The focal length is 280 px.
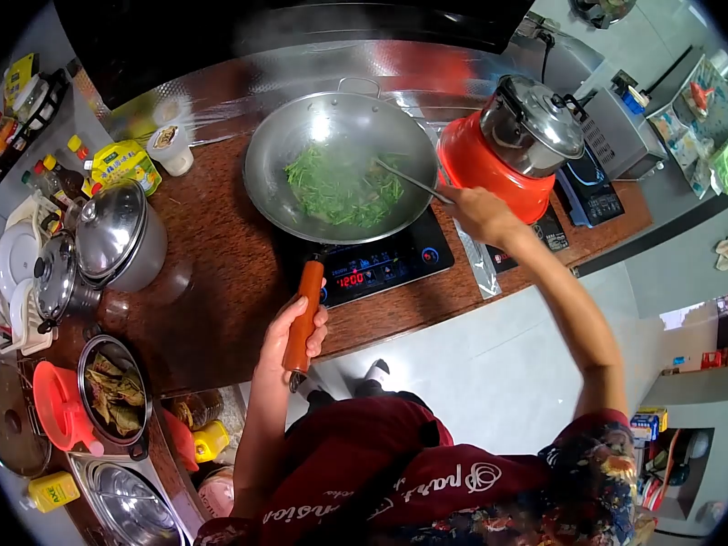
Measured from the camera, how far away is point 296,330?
33.8 cm

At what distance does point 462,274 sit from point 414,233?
0.15 meters

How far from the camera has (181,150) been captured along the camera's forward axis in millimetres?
516

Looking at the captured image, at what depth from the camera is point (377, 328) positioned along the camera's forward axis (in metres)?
0.53

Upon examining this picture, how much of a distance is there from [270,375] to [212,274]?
0.988ft

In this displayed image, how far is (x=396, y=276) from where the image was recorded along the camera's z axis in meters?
0.52

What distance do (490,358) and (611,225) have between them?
95.7 centimetres

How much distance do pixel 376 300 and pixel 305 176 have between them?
0.937 feet

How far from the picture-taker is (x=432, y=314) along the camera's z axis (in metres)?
0.56

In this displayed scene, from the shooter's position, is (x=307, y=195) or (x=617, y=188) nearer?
(x=307, y=195)

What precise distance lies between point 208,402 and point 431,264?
0.95 m

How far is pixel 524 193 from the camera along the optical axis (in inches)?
24.74

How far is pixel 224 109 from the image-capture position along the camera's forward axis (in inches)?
20.66

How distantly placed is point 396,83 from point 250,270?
0.76 m

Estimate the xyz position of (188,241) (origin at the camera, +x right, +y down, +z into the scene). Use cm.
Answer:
(-38.2, -7.0, 52.2)

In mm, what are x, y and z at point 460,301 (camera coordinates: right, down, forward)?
(207, 60, 575)

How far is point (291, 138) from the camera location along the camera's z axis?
0.53 meters

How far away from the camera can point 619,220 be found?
0.76 meters

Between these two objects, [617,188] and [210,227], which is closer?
[210,227]

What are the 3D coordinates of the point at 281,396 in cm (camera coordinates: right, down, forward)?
(-10.9, 16.1, 33.0)
